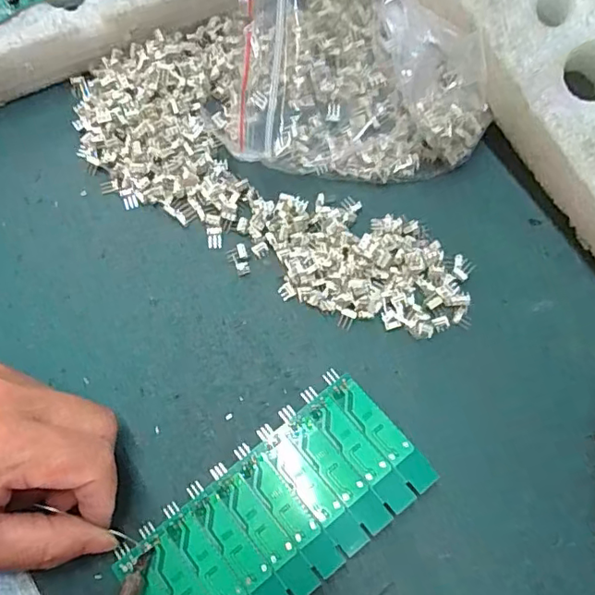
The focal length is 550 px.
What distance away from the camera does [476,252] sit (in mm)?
296

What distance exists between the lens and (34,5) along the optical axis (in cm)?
29.2

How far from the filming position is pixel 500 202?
0.307 m

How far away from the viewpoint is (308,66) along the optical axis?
1.043 ft

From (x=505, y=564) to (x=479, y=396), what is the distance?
77 millimetres

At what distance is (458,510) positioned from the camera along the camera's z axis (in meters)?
0.255

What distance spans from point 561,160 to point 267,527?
8.49 inches

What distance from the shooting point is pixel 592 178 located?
0.862 feet

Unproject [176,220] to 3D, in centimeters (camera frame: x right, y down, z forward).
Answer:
(-6.5, -4.1, 29.3)

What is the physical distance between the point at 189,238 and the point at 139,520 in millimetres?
144

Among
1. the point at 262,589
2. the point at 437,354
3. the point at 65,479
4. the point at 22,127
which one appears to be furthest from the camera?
the point at 22,127

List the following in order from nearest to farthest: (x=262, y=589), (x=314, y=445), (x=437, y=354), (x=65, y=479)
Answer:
(x=65, y=479) → (x=262, y=589) → (x=314, y=445) → (x=437, y=354)

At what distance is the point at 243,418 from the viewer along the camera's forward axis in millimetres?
262

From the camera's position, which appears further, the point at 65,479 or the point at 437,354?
the point at 437,354

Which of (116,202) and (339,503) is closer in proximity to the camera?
(339,503)

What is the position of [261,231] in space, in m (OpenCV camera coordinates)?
(-0.019, -0.034, 0.289)

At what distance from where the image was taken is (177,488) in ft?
0.818

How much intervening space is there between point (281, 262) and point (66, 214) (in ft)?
0.394

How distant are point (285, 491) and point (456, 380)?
101 millimetres

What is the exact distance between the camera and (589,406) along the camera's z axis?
274 mm

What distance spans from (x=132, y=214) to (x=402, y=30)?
172mm

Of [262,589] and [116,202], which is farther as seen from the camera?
[116,202]

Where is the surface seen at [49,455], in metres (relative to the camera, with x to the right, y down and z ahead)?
(-0.093, 0.059, 0.196)
